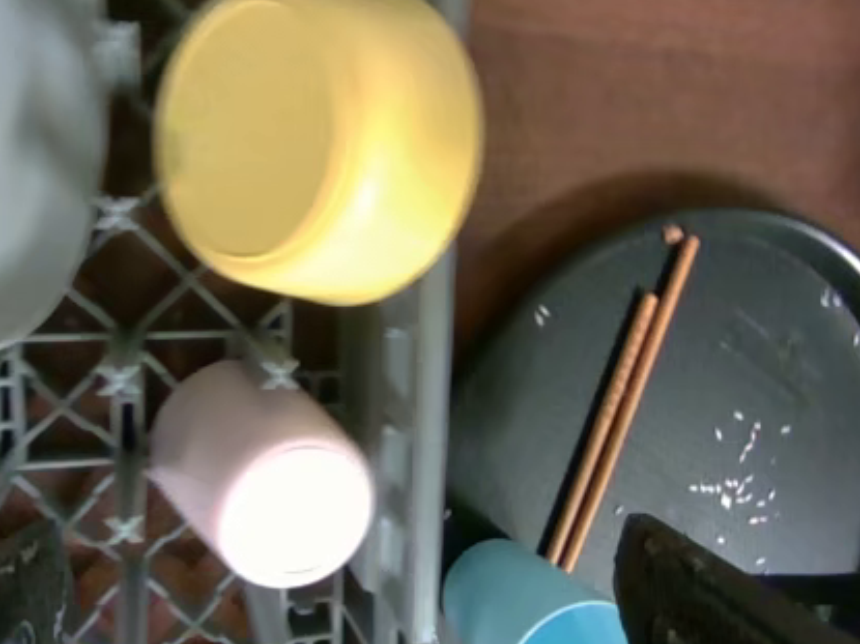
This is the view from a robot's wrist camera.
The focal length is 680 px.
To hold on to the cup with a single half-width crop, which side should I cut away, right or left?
right
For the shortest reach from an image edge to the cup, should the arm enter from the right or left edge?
left
